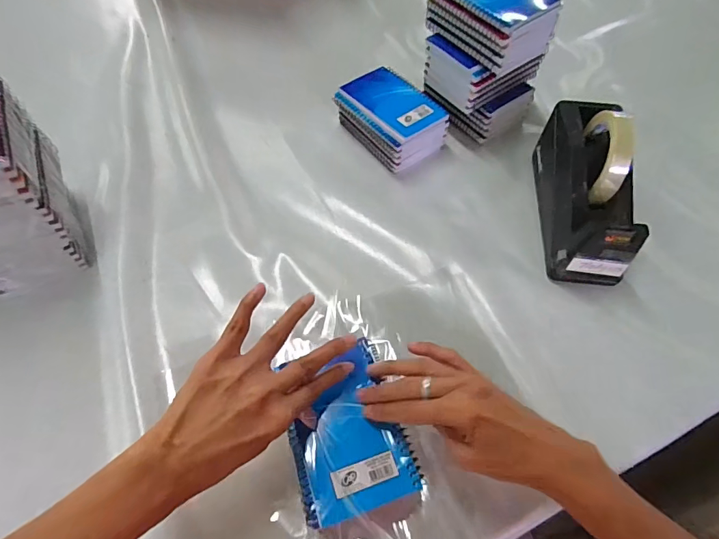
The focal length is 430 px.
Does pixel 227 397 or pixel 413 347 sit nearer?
pixel 227 397

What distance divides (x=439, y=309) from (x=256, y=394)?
0.235 meters

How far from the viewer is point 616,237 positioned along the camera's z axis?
42.0 cm

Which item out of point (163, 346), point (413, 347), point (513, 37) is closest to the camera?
point (413, 347)

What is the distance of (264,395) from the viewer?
293 millimetres

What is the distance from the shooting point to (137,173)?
1.856 ft

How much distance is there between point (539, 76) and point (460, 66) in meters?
0.223

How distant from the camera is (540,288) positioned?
1.583 ft

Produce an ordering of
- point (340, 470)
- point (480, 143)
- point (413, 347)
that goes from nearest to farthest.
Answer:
point (340, 470) < point (413, 347) < point (480, 143)

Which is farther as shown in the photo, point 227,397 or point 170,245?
point 170,245

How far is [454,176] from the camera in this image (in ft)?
1.877

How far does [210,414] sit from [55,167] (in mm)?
372

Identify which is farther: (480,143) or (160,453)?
(480,143)

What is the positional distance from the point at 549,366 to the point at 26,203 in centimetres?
52.2

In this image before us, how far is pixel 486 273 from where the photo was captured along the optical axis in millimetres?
484

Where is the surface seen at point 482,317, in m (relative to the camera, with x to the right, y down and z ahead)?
(0.133, 0.051, 0.462)

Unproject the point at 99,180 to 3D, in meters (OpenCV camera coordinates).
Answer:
(-0.339, -0.116, 0.560)

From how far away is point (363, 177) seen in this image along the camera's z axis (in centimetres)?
56.8

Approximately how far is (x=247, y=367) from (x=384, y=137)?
0.357m

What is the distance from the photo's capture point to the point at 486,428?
296 mm

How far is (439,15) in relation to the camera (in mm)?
526

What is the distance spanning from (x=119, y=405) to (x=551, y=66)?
29.04 inches

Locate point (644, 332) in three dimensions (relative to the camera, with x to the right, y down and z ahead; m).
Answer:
(0.307, 0.068, 0.462)
